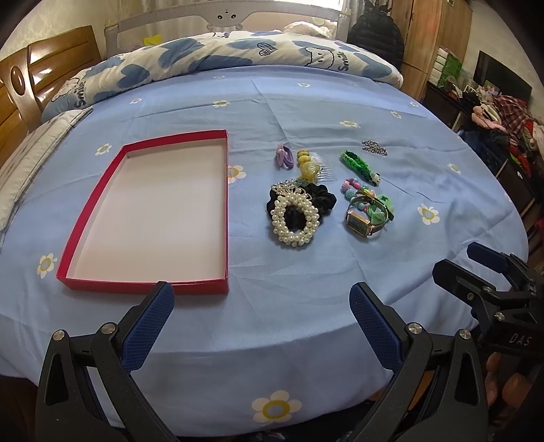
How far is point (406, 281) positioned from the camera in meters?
0.194

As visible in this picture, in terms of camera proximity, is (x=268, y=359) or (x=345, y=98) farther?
(x=345, y=98)

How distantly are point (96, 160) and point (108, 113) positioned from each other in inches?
13.25

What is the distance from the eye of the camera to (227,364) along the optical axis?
0.148 metres

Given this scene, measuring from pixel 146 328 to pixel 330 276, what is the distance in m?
0.177

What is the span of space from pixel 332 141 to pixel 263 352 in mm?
386

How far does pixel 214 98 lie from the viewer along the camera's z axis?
1.659ft

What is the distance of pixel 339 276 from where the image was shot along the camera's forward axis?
0.203 metres

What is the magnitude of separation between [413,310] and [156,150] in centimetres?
46.9

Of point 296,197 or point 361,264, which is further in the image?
point 296,197

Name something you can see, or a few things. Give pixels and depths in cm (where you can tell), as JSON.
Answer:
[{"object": "empty red tray", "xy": [224, 217]}, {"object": "bead bracelet", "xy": [355, 189]}, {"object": "metal chain", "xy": [374, 147]}, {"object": "green braided band", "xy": [358, 167]}, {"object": "yellow comb clip", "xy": [311, 168], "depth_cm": 28.5}, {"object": "blue-and-white duvet", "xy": [237, 54], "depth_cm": 68.2}]

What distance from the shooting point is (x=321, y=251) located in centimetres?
22.3

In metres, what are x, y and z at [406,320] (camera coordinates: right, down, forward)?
(0.154, 0.103, 0.168)

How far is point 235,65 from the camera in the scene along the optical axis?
28.05 inches

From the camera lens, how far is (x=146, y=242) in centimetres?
22.2

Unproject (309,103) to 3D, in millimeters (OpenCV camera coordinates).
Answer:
(132, -333, 505)

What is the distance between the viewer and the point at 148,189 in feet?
0.923

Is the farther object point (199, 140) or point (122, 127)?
point (122, 127)
